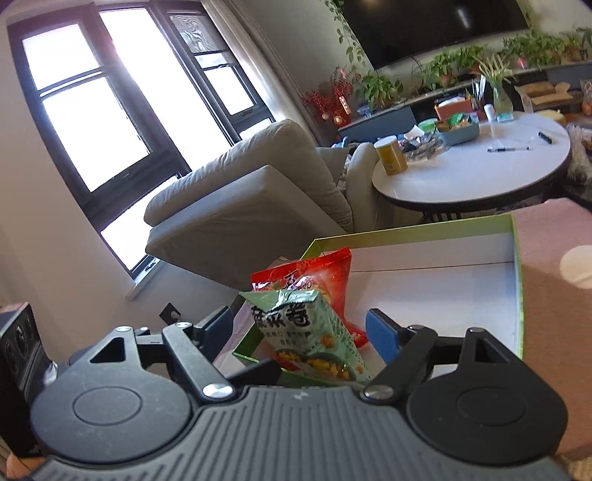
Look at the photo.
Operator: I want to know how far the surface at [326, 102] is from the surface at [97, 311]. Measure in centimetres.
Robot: 221.3 cm
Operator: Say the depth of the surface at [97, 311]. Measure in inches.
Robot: 32.6 in
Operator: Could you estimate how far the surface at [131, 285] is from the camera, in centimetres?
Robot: 97.7 cm
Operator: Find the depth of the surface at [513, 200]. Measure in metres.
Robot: 0.487 m
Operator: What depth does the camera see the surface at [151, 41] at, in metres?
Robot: 1.305 m
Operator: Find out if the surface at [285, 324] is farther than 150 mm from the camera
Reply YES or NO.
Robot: YES
